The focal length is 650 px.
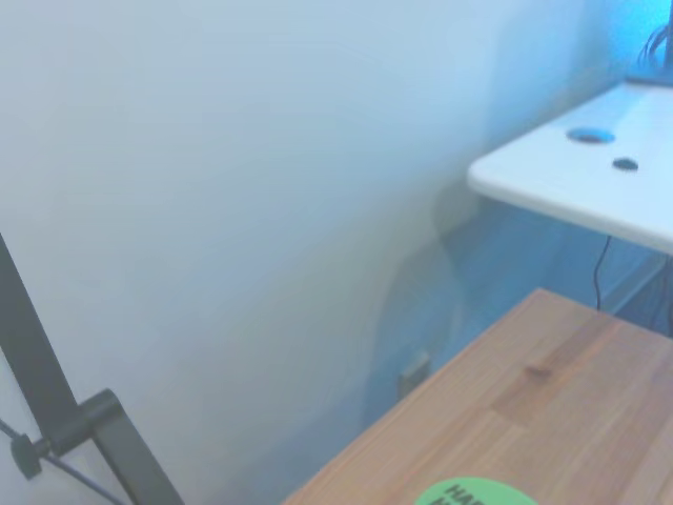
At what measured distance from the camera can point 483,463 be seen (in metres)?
0.459

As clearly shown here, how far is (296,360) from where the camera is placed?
898 mm

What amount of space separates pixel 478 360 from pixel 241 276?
1.061ft

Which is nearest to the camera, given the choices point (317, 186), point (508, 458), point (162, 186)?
point (508, 458)

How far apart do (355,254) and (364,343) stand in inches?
6.57

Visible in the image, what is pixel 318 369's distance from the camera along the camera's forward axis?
943 mm

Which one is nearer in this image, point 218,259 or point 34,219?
point 34,219

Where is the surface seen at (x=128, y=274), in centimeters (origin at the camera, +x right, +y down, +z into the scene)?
(-20.9, 1.9, 65.9)

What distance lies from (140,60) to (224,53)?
92 mm

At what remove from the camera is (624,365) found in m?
0.546

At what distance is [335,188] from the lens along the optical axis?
0.839 m

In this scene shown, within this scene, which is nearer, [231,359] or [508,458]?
[508,458]

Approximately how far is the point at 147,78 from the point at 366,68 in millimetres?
299

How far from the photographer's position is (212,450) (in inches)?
32.97

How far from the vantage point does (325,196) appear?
2.719 feet

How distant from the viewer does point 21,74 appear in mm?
526

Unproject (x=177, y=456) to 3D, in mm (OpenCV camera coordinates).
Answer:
(-192, 245, 795)

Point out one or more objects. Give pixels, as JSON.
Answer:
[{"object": "green cap", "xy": [470, 492]}]
